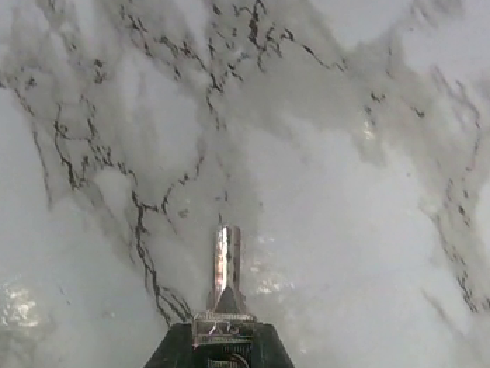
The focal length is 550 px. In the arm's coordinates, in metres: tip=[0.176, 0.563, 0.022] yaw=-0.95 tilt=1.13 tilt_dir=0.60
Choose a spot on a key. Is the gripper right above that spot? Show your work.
Key: at (228, 263)
Where the gripper would land: (226, 338)
Error right in the image: about -0.001 m
Error up in the image: about 0.021 m
Image right, in the arm's axes = (cos(yaw), sin(yaw)) = (cos(-0.95), sin(-0.95)) = (0.582, -0.813)
Image up, in the arm's axes = (-sin(yaw), cos(yaw)) = (0.813, 0.582)
Move = error right * image right + error up * image up = -0.001 * (0.582, -0.813) + 0.021 * (0.813, 0.582) = (0.016, 0.013) m
Goal = tip + move = (0.176, 0.563) + (0.016, 0.013) = (0.192, 0.576) m
Distance to move = sqrt(0.016^2 + 0.013^2) = 0.021 m
Lined up (within 0.02 m)? 0.021 >= 0.02, so no
